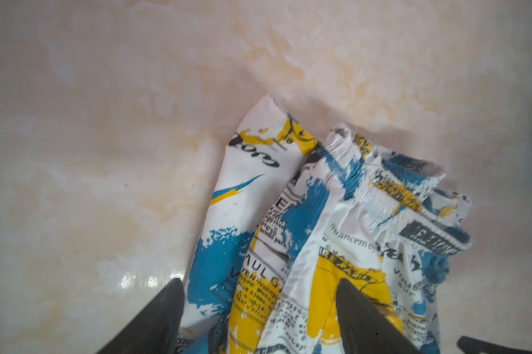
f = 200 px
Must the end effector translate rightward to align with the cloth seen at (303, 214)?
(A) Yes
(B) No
A
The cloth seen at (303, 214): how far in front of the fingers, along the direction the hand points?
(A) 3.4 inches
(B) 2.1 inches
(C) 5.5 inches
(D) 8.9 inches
B
